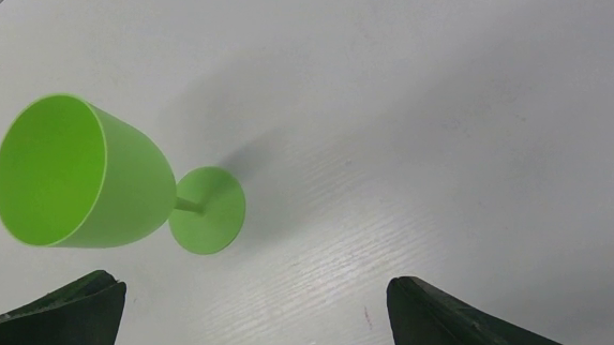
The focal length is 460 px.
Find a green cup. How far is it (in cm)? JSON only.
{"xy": [105, 174], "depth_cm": 22.6}
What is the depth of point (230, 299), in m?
0.38
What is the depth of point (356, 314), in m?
0.34
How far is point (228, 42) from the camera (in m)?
0.40
